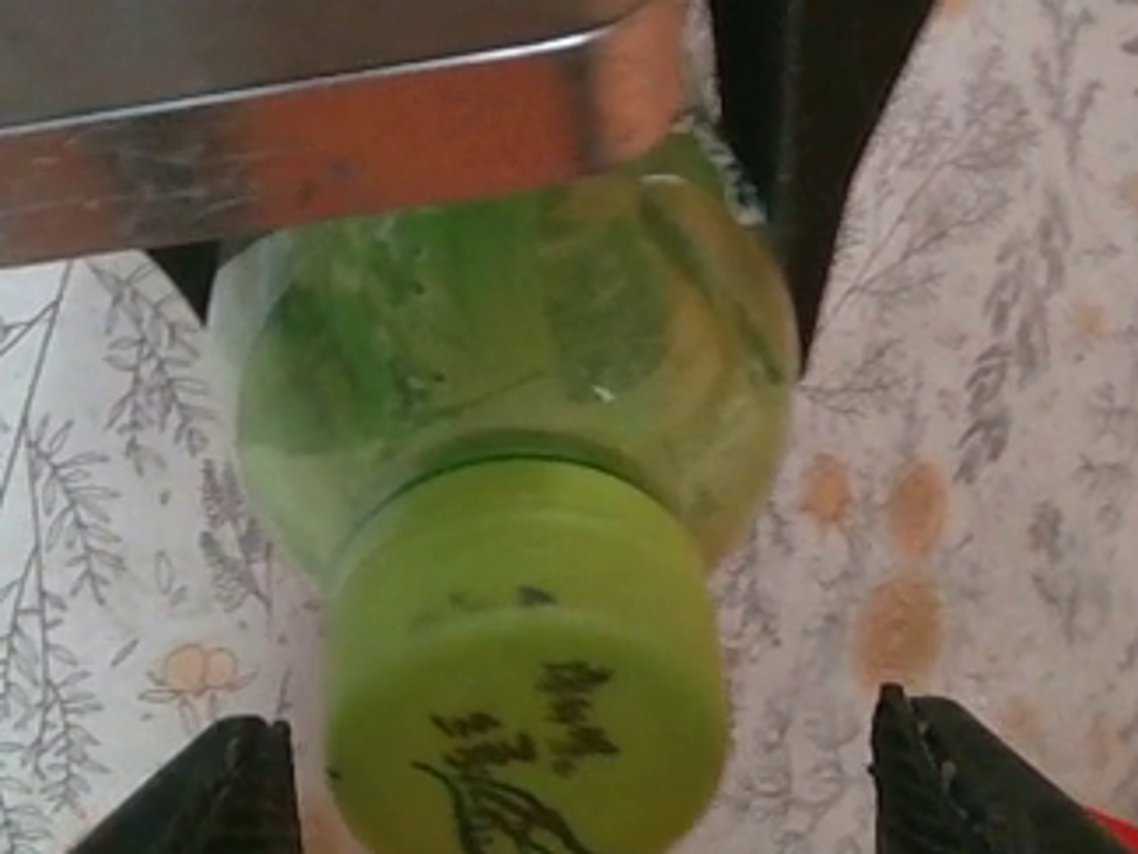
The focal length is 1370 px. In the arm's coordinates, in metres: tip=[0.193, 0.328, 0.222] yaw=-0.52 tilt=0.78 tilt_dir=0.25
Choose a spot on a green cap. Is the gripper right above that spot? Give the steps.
Green cap: at (512, 694)
Going straight down, the gripper lands at: (587, 770)
Gap right in the image ≈ -0.007 m
Gap up in the image ≈ 0.006 m
Image right, in the arm's axes = (cos(yaw), sin(yaw)) = (cos(-0.52), sin(-0.52)) = (0.868, -0.497)
Image up, in the arm's axes = (-sin(yaw), cos(yaw)) = (0.497, 0.868)
Move = gap right * image right + gap up * image up = -0.007 * (0.868, -0.497) + 0.006 * (0.497, 0.868) = (-0.003, 0.009) m
Target = tip + move = (0.193, 0.328) + (-0.003, 0.009) = (0.190, 0.337) m
Length of the move = sqrt((-0.003)^2 + 0.009^2) = 0.009 m
Lined up (within 0.02 m)? 0.009 < 0.02, so yes
